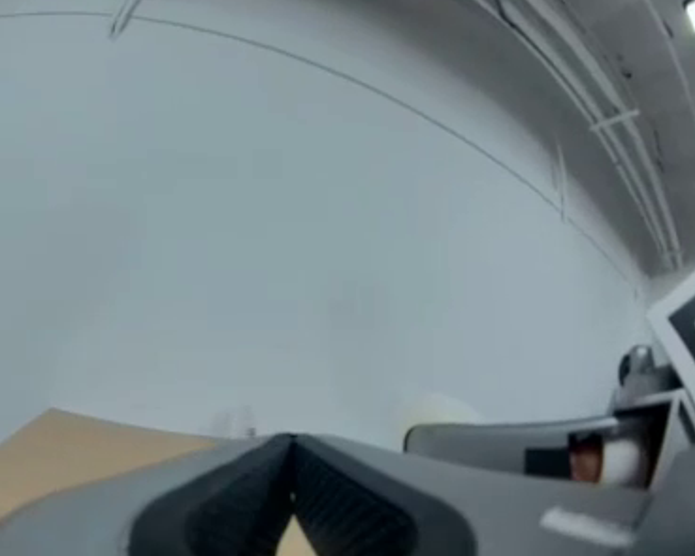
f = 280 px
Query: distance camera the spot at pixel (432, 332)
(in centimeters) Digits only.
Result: 109.0
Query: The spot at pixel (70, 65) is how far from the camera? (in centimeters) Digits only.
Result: 51.8
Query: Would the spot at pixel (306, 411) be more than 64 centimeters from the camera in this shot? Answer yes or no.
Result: yes
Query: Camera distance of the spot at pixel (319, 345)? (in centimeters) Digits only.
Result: 85.1
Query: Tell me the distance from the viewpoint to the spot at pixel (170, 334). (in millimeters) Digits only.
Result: 634
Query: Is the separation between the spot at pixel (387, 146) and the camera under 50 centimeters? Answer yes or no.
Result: no
